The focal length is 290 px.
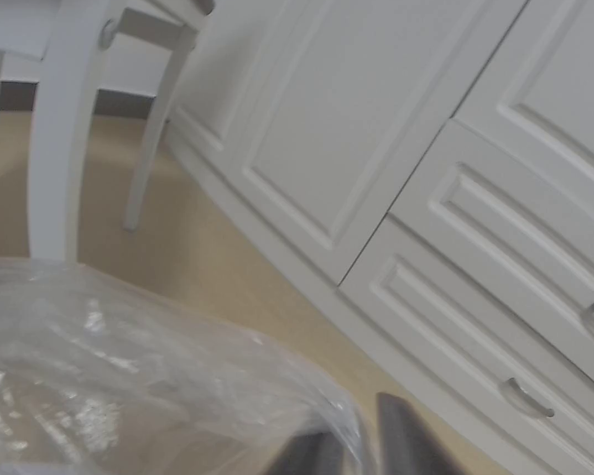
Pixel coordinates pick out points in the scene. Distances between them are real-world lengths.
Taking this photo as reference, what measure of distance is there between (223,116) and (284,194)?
29.3cm

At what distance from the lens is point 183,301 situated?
479 millimetres

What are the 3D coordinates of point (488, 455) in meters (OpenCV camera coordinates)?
(0.357, 0.439, 0.393)

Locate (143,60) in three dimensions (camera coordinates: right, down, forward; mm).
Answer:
(-570, -619, 899)

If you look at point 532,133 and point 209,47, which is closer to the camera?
point 532,133

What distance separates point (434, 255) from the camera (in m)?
0.428

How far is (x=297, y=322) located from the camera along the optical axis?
553 millimetres

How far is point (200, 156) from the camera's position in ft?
2.659

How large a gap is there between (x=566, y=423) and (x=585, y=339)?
175 mm

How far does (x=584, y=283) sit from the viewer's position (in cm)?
27.4

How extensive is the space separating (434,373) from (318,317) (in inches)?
10.25

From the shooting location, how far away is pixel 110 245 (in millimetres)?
501

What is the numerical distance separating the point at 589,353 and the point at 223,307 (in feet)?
2.001

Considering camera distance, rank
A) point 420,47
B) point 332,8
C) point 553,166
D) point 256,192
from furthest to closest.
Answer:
point 256,192 → point 332,8 → point 420,47 → point 553,166

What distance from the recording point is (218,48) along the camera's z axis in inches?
27.93

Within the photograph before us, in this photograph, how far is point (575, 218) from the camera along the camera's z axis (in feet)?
0.913

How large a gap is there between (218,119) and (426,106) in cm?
53.5

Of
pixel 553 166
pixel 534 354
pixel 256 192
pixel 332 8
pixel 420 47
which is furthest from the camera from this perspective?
pixel 256 192

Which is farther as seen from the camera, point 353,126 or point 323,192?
point 323,192

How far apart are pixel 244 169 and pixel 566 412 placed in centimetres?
82.6

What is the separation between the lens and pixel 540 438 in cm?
32.1

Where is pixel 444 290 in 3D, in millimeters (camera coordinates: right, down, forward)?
(241, 88, 424)

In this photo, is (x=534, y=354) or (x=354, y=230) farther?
(x=354, y=230)
